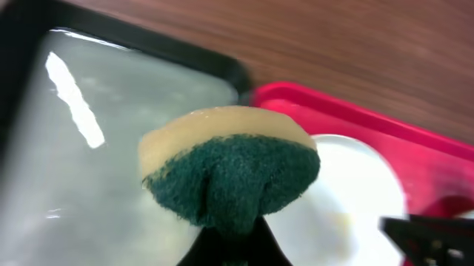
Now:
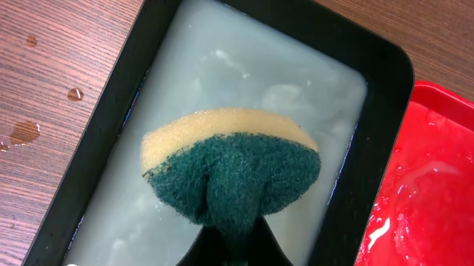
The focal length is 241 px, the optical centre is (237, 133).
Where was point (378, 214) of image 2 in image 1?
hidden
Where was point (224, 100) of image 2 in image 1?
[97, 121]
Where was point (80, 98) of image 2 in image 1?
out of view
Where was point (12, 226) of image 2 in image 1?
out of view
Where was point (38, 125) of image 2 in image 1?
out of view
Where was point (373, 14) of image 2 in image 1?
[233, 25]
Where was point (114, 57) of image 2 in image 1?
out of view
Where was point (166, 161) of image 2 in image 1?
moved
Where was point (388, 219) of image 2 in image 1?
hidden
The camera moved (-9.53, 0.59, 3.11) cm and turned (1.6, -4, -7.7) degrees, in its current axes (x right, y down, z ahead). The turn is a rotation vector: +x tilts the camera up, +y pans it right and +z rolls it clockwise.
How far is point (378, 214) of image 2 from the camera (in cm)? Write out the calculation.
In image 1: hidden, so can't triangulate
Depth ≈ 20.6 cm
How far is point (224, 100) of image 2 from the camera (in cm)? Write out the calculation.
In image 1: (97, 121)
Lens distortion: small
Without the rotation = (97, 121) rotated by (-1.6, 4, 7.7) degrees = (121, 111)
Shift in x = 121 - 224 = -103 px
Pixels from centre = 121 - 237 = -116 px
Depth = (focal length × move right - pixels from centre × move ahead) / shift = (241 × (-9.53) - (-116) × 3.11) / (-103) = (-2296.73 - (-360.76)) / (-103) = -1935.97 / (-103) = 18.8 cm
